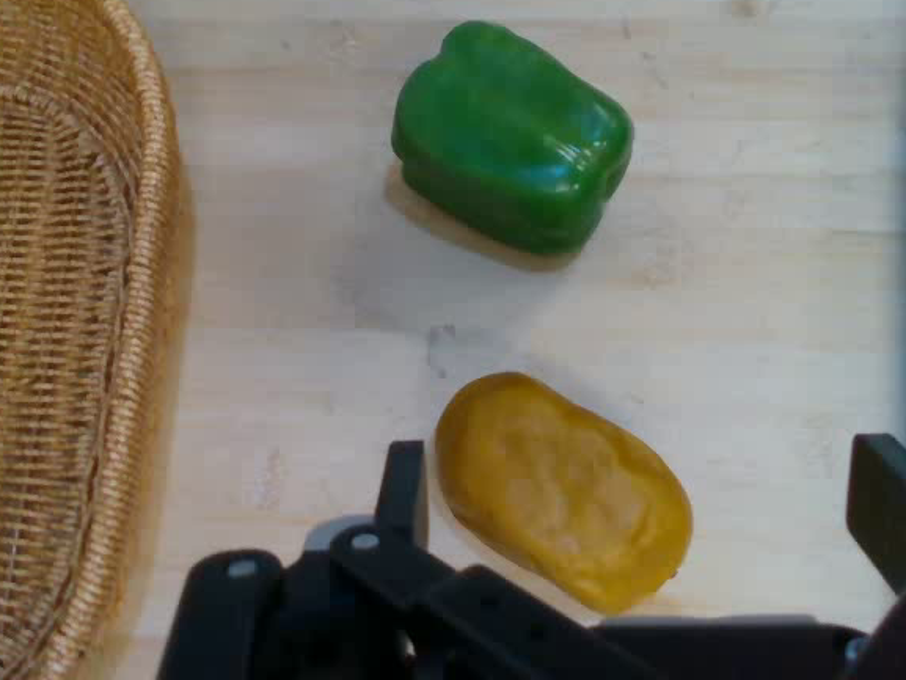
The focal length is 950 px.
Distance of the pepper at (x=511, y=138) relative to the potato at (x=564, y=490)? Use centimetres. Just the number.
12

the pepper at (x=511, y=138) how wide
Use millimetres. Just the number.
86

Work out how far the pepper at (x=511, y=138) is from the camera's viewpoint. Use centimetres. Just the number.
34

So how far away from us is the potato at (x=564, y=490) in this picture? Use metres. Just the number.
0.31

